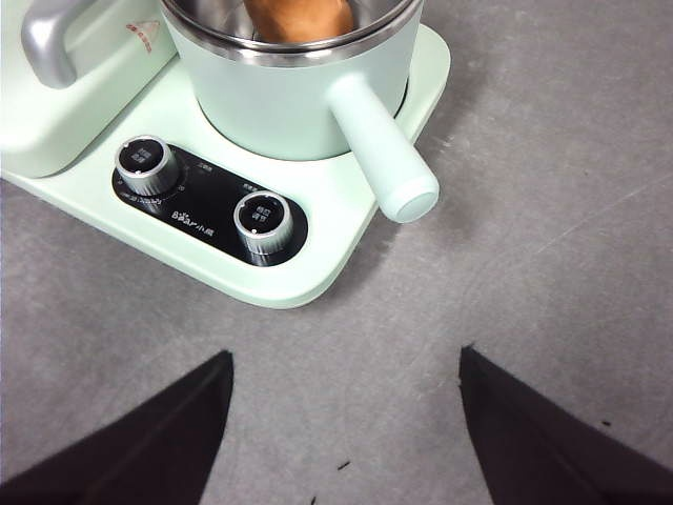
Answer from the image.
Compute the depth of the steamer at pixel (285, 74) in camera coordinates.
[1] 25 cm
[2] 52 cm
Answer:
1
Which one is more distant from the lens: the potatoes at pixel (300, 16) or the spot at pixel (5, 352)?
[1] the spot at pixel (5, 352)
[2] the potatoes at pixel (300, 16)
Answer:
1
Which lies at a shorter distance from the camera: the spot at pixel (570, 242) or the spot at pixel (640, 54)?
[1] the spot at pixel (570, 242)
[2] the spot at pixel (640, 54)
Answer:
1
